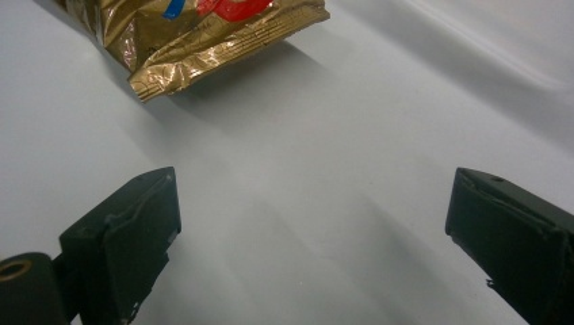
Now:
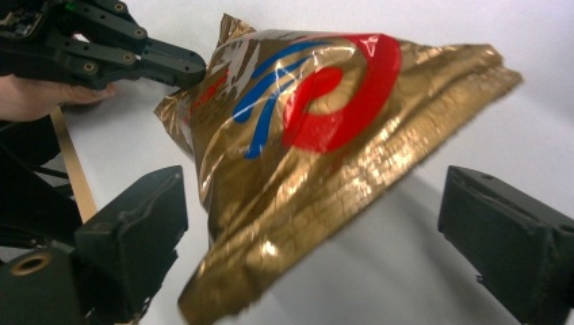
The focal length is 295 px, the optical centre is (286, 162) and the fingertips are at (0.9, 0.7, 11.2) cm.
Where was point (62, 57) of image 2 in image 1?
out of view
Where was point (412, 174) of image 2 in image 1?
[280, 40]
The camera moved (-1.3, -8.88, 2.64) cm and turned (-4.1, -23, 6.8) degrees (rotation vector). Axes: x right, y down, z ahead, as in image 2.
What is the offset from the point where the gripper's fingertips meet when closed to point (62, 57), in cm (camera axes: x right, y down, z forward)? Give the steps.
In image 1: out of view, so can't triangulate
Estimated depth ≈ 17.3 cm
Right of the camera = (x - centre x) × depth / focal length = (62 - 286) × 17.3 / 295 = -13.1 cm
Down from the camera = (y - centre y) × depth / focal length = (57 - 162) × 17.3 / 295 = -6.2 cm
From the fingertips = (right, down, depth) - fingertips = (-13.1, -6.2, 17.3) - (0.9, 0.7, 11.2) = (-14.0, -6.9, 6.1) cm
Between the fingers? no
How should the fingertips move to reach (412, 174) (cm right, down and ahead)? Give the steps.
In image 1: (280, 40)
Lens distortion: small
Without the rotation = (280, 40) rotated by (4.1, 23, -6.8) degrees = (388, -1)
Parallax in y = -1 - 174 = -175 px
Pixels from centre = -1 - 162 = -163 px
Depth = (focal length × move down - pixels from centre × move ahead) / parallax = (295 × (-8.88) - (-163) × 2.64) / (-175) = (-2619.6 - (-430.32)) / (-175) = -2189.28 / (-175) = 12.5 cm
Right of the camera = (x - centre x) × depth / focal length = (412 - 286) × 12.5 / 295 = 5.3 cm
Down from the camera = (y - centre y) × depth / focal length = (174 - 162) × 12.5 / 295 = 0.5 cm
From the fingertips = (right, down, depth) - fingertips = (5.3, 0.5, 12.5) - (0.9, 0.7, 11.2) = (4.4, -0.2, 1.3) cm
Between the fingers? maybe
